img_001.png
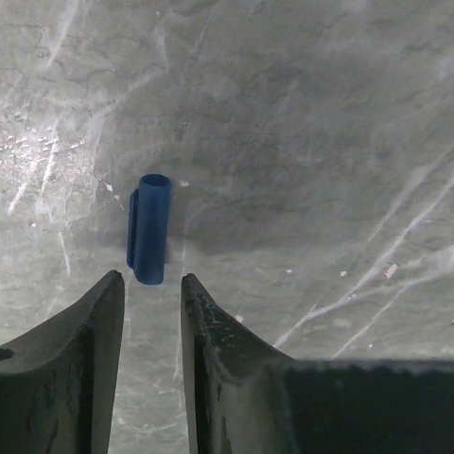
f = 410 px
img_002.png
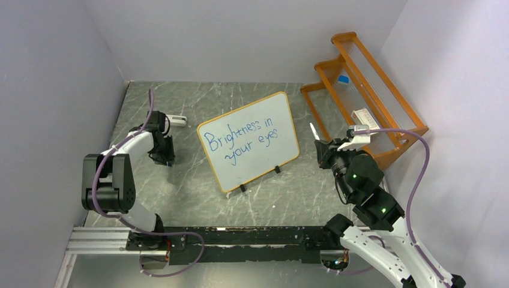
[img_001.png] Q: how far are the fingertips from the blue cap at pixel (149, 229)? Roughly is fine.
2 cm.
